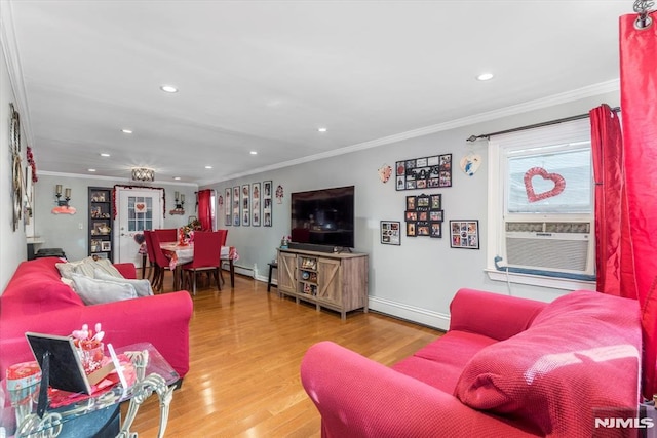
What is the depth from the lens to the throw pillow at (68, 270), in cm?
267.7
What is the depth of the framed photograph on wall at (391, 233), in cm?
381.4
